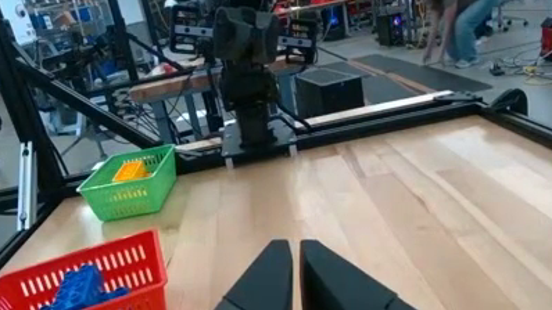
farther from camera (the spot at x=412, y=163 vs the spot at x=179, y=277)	the spot at x=412, y=163
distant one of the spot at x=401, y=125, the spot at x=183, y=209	the spot at x=401, y=125
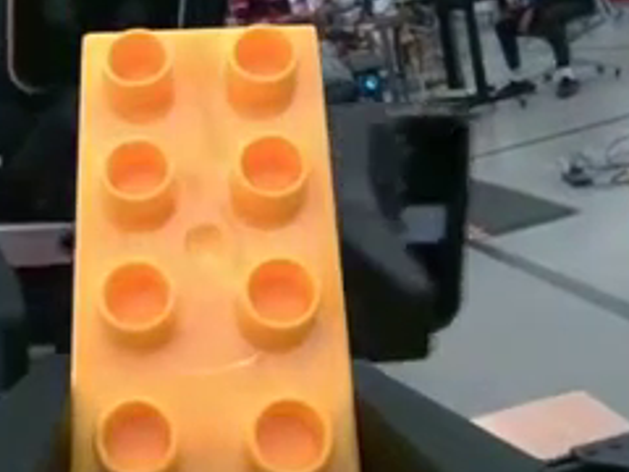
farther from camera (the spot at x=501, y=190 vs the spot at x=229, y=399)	the spot at x=501, y=190
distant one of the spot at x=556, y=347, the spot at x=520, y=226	the spot at x=520, y=226
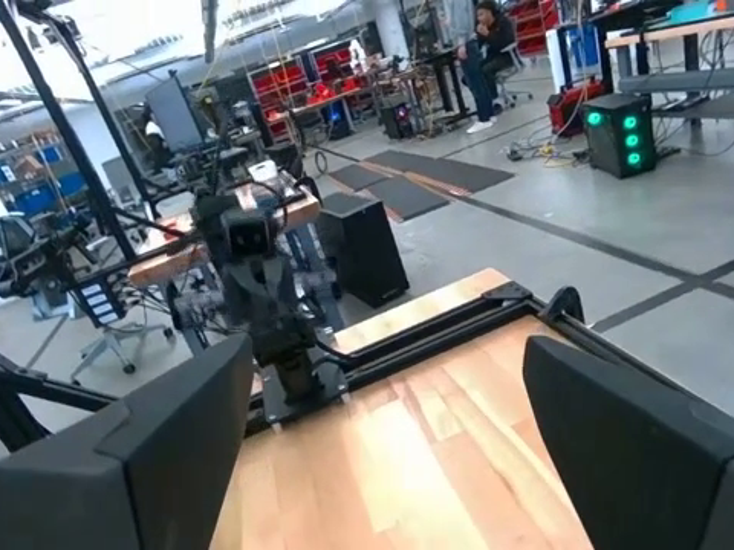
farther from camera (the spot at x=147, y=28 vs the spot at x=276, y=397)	the spot at x=147, y=28
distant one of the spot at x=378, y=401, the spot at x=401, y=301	the spot at x=401, y=301
